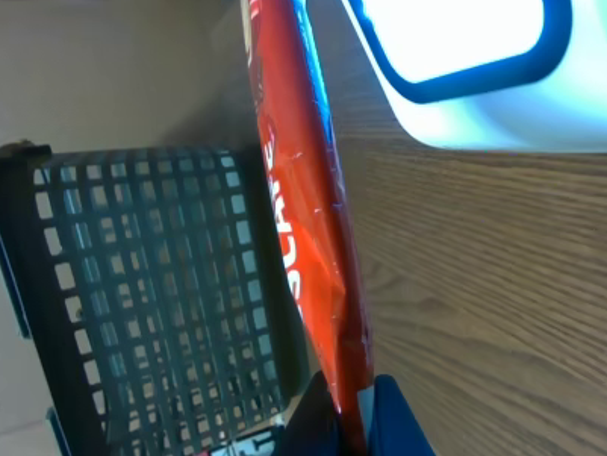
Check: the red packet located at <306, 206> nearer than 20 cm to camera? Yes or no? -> yes
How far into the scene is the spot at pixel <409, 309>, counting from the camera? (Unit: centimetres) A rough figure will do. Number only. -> 30
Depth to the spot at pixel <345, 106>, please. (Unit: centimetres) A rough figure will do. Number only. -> 34
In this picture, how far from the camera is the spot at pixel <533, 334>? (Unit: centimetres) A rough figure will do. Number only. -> 20
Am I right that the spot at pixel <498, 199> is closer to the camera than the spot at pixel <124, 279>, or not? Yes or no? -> yes
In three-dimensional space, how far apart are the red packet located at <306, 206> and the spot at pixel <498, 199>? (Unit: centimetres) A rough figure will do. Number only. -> 15
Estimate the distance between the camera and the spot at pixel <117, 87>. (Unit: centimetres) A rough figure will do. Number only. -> 77
